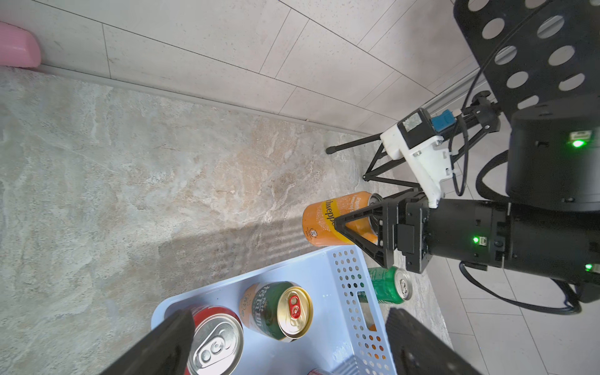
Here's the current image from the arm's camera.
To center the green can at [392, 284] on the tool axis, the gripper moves 18.3 centimeters right and 21.4 centimeters down.
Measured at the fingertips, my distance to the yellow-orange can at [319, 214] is 20.7 centimeters.
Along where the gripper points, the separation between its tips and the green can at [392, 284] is 20.7 centimeters.
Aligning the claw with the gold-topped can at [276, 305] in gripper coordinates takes 1.8 centimeters left and 12.7 centimeters down.
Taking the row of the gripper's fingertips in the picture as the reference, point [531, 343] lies below it.
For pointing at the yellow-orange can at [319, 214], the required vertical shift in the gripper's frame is down.
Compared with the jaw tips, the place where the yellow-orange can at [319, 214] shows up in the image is higher.
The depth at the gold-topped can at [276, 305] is 24.3 centimeters.
